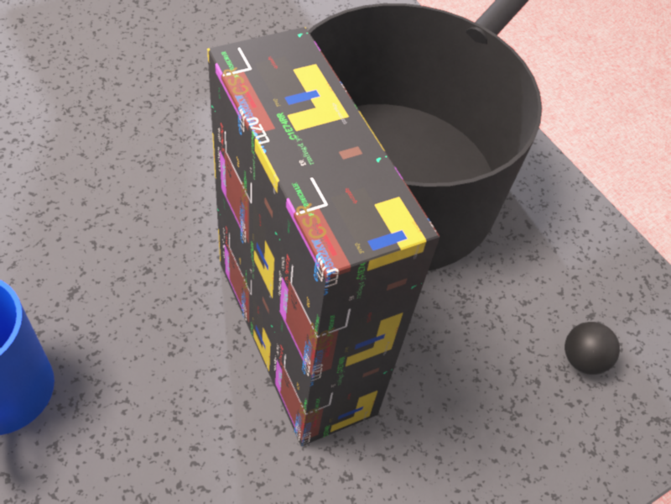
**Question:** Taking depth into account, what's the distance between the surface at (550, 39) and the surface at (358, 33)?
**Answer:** The real-world distance between the surface at (550, 39) and the surface at (358, 33) is approximately 180.7 cm.

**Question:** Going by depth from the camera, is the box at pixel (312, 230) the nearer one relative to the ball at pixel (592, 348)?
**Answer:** yes

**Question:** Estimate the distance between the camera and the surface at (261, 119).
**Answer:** Measured from the camera, the surface at (261, 119) is 40.1 cm away.

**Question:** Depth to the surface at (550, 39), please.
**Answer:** The z-distance from the camera to the surface at (550, 39) is 228.2 cm.

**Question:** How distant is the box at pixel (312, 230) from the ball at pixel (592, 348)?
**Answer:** The actual distance between the ball at pixel (592, 348) and the box at pixel (312, 230) is close to 28.8 cm.

